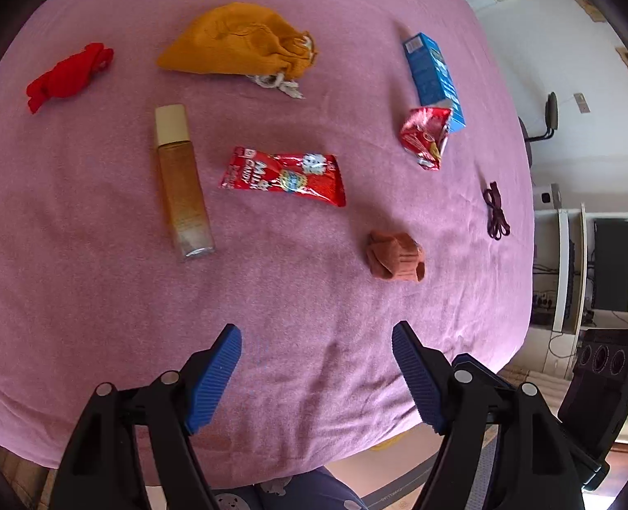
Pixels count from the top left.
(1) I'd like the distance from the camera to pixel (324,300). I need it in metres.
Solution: About 0.232 metres.
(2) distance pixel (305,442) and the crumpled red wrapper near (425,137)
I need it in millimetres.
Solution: About 371 millimetres.
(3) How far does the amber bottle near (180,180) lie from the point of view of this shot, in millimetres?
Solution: About 155 millimetres.
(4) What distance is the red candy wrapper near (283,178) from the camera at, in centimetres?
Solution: About 19.1 centimetres.
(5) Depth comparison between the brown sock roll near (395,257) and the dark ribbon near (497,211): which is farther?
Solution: The dark ribbon.
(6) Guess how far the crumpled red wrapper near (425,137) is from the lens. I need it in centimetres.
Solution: About 26.0 centimetres.
